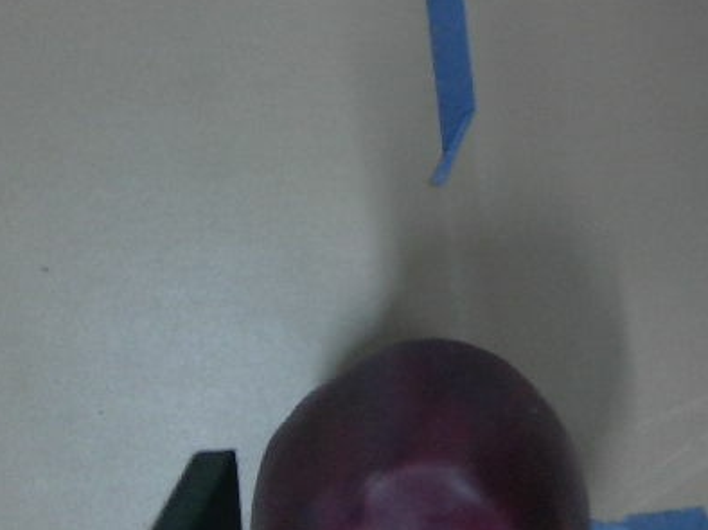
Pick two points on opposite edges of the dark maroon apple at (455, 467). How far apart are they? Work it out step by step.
Real size ≈ 6.8 cm
Edge pixels: (261, 467), (577, 467)
Apparent size = 577 - 261 = 316 px
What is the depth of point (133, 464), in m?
0.226
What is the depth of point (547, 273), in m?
0.222
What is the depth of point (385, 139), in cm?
22.2
